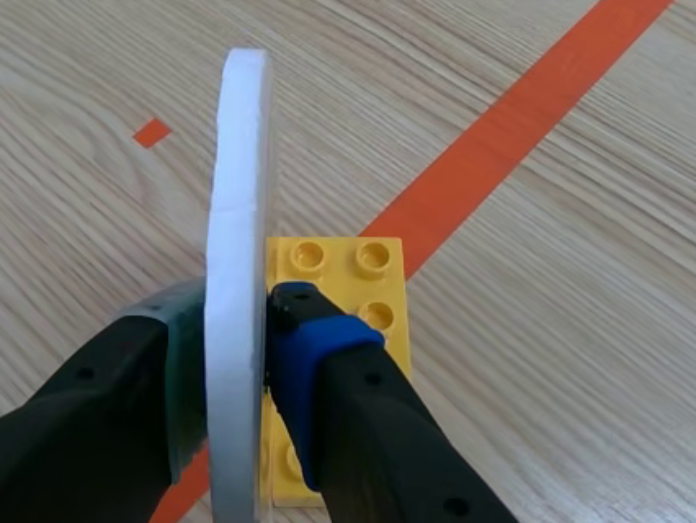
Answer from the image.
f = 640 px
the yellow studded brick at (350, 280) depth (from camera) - 16.7cm
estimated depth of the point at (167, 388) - 10.1cm
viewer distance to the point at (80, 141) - 20.2cm
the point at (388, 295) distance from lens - 16.5cm
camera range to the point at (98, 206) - 19.1cm
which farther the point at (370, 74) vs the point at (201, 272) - the point at (370, 74)
